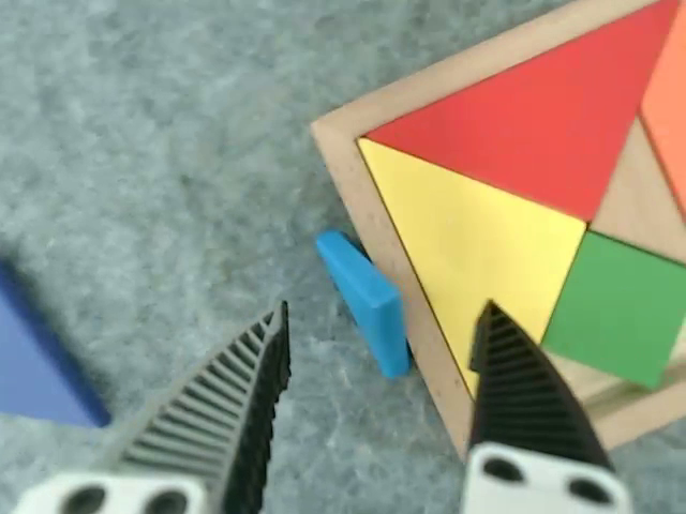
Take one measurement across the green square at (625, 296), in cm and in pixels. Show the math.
True size: about 3.3 cm
Edges: (598, 368), (643, 251)
Apparent size = sqrt((643 - 598)^2 + (368 - 251)^2) = 125 px
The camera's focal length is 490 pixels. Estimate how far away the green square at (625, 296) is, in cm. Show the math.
Distance = focal length * true size / apparent size = 490 * 3.3 / 125 = 12.9 cm
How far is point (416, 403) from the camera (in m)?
0.135
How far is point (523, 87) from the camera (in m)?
0.126
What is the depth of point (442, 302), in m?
0.128
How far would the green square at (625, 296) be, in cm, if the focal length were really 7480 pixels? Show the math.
Distance = focal length * true size / apparent size = 7480 * 3.3 / 125 = 197.5 cm
